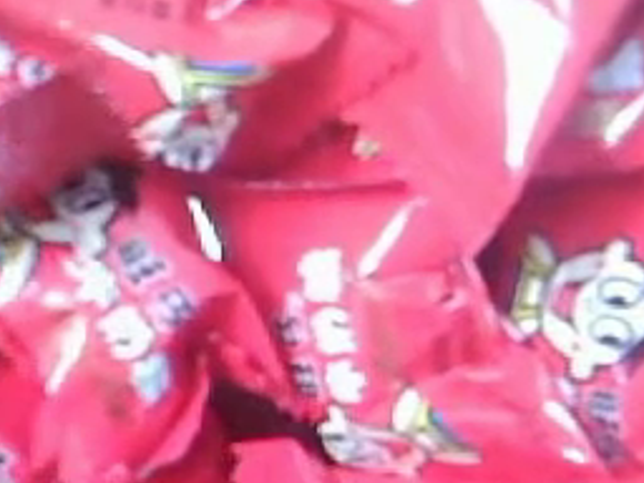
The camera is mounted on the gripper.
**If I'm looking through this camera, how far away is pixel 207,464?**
about 114 mm

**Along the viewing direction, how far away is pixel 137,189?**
about 109 mm

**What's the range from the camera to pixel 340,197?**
about 113 mm

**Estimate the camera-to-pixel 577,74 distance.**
about 98 mm

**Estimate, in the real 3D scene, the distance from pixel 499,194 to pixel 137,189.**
about 31 mm

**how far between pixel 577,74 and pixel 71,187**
about 43 mm

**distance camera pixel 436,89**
about 103 mm

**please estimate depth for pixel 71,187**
about 109 mm

